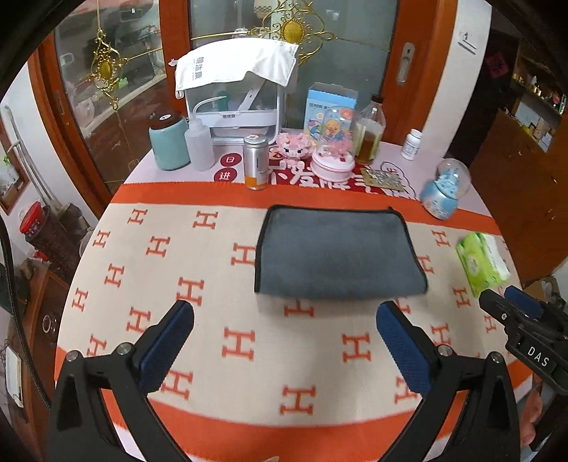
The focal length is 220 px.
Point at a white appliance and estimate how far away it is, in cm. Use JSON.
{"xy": [241, 92], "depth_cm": 44.1}
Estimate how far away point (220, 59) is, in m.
0.35
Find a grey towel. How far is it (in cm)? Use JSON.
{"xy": [337, 254], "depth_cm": 36.1}
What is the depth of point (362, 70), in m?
0.49
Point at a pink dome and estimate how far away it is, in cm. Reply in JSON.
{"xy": [333, 142], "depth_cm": 46.0}
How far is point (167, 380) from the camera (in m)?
0.24
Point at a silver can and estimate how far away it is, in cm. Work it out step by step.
Location: (255, 162)
Edge pixels: (243, 162), (268, 162)
Apparent span = 268 - 243 = 25 px
True span ~ 5.0 cm
Depth = focal length * true span / apparent span = 220 * 5.0 / 25 = 44.0 cm
